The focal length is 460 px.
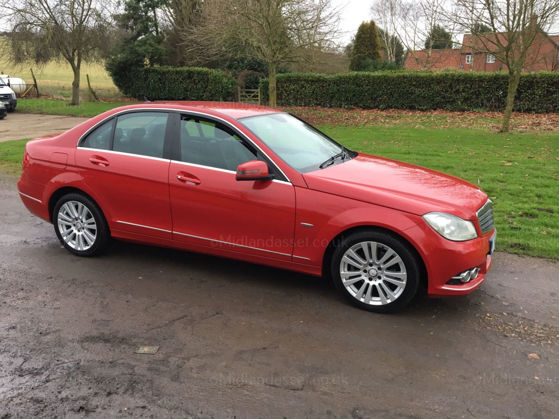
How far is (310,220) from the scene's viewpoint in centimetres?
393

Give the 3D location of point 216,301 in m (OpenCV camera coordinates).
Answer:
(-0.56, 0.82, 4.11)

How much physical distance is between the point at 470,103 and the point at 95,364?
21.5m

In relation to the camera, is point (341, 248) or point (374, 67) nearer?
point (341, 248)

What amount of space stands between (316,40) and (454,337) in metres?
16.9

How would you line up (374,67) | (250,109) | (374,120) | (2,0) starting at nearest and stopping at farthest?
(250,109) < (374,120) < (2,0) < (374,67)

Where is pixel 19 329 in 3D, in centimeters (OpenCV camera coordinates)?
(-204, 95, 359)

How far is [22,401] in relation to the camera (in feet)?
9.16

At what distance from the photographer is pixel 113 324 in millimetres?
3689

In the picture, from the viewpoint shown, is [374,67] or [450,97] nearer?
[450,97]

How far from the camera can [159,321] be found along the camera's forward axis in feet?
12.3

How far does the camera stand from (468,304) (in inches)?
161

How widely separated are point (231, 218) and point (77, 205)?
193 cm

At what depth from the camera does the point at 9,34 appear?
2420 centimetres

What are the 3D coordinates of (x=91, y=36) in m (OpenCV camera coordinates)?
(-10.31, -9.48, 25.09)

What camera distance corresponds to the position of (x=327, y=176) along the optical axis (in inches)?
160

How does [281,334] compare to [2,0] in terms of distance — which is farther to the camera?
[2,0]

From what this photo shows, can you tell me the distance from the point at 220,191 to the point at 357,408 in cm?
224

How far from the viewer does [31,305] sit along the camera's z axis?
399 centimetres

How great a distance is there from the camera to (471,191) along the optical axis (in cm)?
427

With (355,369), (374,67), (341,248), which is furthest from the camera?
(374,67)

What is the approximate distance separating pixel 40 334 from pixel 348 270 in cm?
251

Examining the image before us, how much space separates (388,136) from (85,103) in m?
21.3
